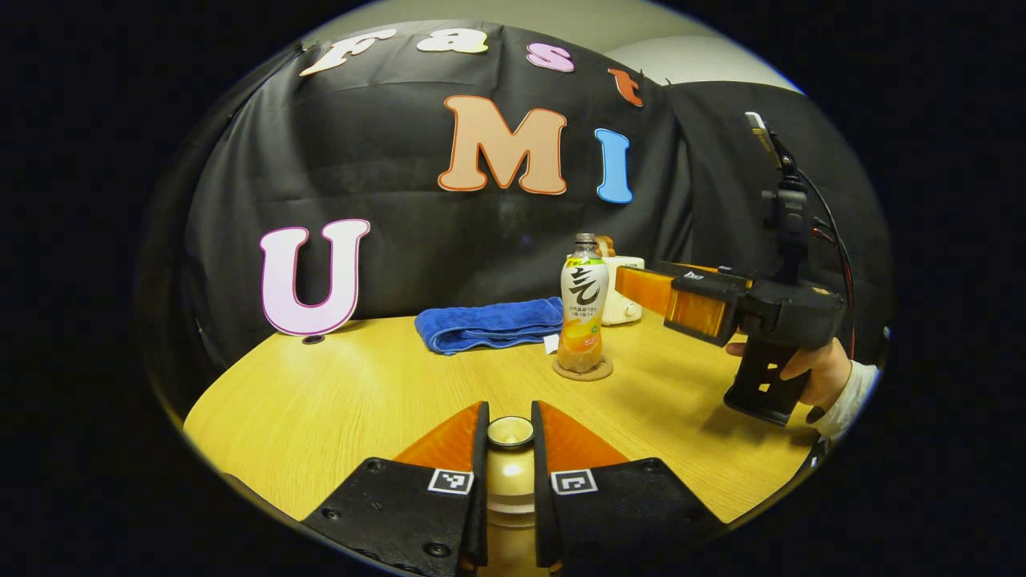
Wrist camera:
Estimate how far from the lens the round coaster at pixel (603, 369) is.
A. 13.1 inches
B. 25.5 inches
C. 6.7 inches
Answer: A
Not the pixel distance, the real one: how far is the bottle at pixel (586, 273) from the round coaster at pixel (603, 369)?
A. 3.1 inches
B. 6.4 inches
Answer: B
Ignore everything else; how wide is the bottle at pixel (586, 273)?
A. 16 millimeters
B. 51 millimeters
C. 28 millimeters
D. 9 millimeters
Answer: B
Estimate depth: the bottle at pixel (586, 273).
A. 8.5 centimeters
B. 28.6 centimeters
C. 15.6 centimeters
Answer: B
